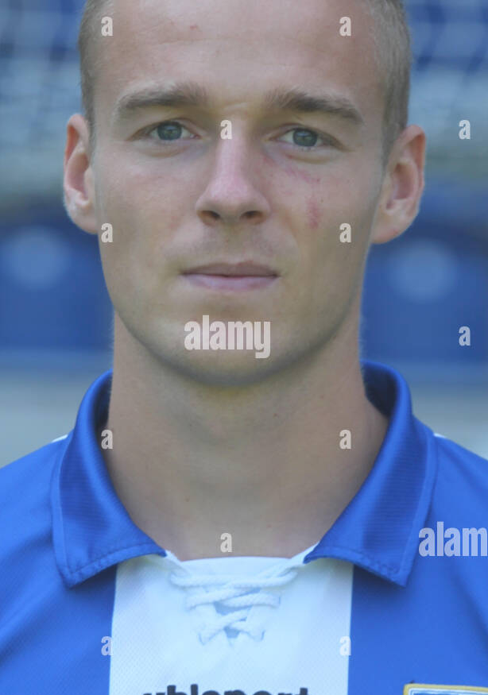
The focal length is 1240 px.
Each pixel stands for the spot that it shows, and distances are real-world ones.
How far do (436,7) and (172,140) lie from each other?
2.88m

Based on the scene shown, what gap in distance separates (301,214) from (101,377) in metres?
0.37

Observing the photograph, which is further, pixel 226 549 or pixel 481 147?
pixel 481 147

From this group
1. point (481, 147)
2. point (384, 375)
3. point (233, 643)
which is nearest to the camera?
point (233, 643)

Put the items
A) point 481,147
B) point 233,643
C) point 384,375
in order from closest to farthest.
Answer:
point 233,643 < point 384,375 < point 481,147

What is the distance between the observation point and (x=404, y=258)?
12.6 feet

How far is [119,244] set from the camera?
1354 millimetres

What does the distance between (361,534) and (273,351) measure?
22 centimetres

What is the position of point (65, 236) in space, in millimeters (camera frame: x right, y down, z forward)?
(-557, -347, 3874)

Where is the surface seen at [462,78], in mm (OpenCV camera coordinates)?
(683, -840, 3899)

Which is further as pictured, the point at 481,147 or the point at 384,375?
the point at 481,147

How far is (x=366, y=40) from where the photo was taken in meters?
1.39

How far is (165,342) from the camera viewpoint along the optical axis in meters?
1.33

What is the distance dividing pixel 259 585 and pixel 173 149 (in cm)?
48

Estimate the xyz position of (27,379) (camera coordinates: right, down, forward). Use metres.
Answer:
(-0.64, 0.09, 3.65)

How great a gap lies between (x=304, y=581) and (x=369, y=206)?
1.38 feet

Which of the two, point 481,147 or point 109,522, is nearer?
point 109,522

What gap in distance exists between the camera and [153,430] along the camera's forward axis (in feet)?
4.60

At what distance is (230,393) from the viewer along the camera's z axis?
1360 millimetres

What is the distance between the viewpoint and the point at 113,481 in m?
1.44

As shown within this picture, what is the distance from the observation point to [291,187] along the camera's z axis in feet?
4.37

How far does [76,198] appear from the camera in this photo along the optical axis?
4.83ft

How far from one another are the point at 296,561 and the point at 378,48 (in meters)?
0.58
